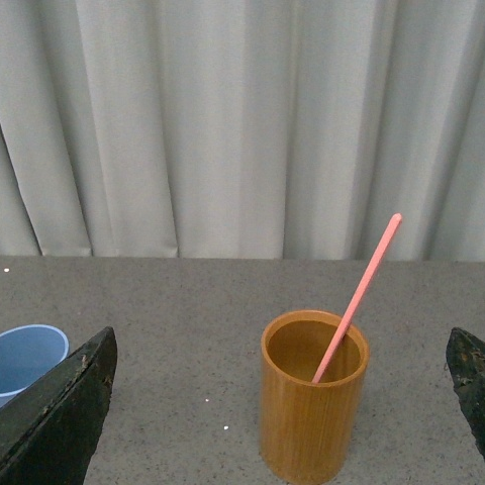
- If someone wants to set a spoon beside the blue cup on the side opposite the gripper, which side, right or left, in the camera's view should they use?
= left
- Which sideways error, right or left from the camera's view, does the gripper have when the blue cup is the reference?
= right
